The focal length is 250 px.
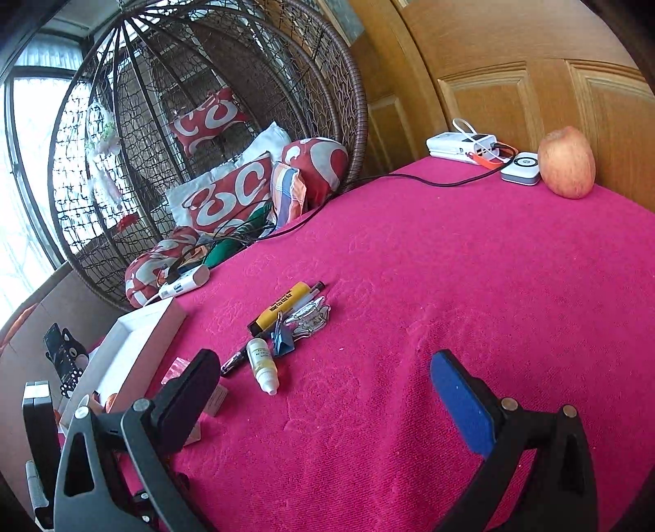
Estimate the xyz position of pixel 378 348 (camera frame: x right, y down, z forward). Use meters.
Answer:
(0.040, 0.054, 0.182)

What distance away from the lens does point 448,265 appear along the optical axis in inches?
8.37

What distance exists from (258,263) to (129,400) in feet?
0.965

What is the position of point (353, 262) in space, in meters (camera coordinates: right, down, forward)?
(0.033, -0.017, 0.288)

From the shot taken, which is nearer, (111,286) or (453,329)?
(453,329)

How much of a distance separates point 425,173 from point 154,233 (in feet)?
3.111

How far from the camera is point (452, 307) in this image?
17.7 cm

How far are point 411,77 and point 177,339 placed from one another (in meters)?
0.687

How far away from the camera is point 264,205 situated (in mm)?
804

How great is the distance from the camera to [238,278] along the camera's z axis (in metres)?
0.398

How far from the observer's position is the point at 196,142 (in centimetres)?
83.4

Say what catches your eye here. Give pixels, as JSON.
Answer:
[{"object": "wooden door", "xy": [512, 61]}]

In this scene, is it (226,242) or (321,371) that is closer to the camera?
(321,371)

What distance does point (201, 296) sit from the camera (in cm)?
41.3

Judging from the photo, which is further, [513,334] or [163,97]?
[163,97]

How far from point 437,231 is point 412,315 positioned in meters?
0.121

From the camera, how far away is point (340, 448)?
131 mm

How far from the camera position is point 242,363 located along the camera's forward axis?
232 mm
